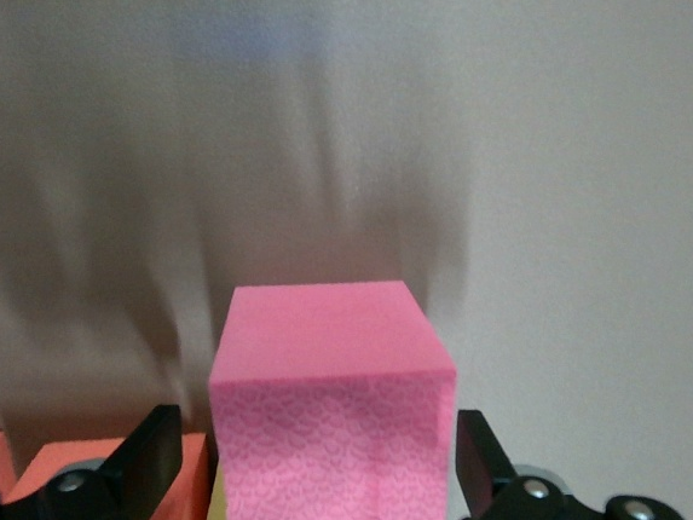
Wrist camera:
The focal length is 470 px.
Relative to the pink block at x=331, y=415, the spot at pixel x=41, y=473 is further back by 2.0 inches.
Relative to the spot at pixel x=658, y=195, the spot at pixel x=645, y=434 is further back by 1.5 inches.
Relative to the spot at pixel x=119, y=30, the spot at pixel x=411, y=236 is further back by 1.2 inches.
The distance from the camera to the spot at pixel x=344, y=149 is 5.9 inches.
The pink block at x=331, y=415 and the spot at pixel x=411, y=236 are 2.9 inches apart.
